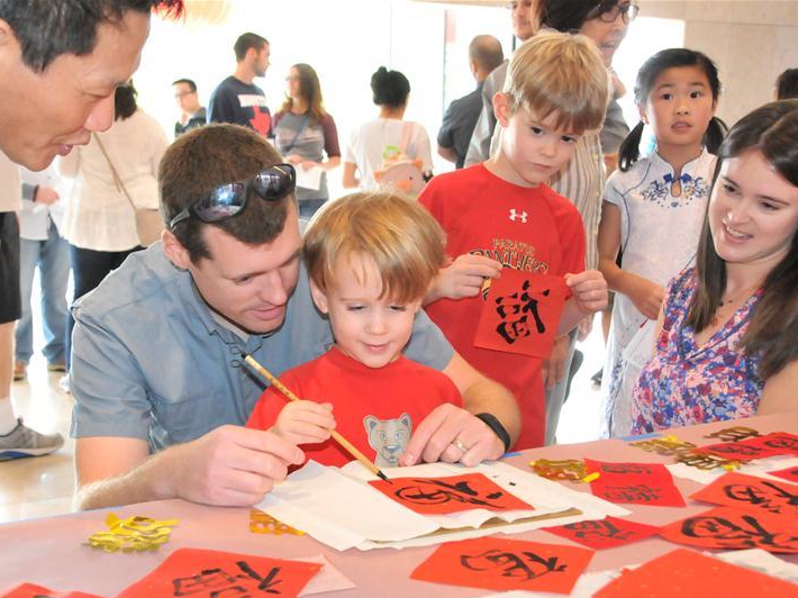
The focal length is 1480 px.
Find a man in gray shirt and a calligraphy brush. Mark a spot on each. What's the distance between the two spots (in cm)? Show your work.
Man in gray shirt: pixel (206, 334), depth ≈ 186.7 cm
Calligraphy brush: pixel (332, 433), depth ≈ 163.8 cm
Gap across the image ≈ 19.1 cm
Depth gap = 186.7 - 163.8 = 22.9 cm
Distance = √(gap across the image² + depth gap²) = √(19.1² + 22.9²) = 29.8 cm
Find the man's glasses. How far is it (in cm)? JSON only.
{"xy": [239, 195], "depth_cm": 174.9}
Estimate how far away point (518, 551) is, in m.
1.465
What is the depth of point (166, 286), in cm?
186.2
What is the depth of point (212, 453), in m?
1.555
